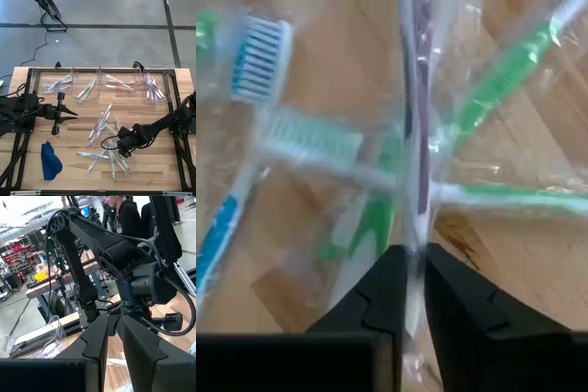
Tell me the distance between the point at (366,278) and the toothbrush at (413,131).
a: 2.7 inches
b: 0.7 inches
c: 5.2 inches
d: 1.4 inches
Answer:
a: 2.7 inches
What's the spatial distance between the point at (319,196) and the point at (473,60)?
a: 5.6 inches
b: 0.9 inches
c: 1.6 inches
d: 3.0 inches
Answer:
d: 3.0 inches
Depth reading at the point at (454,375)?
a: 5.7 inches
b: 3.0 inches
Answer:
b: 3.0 inches
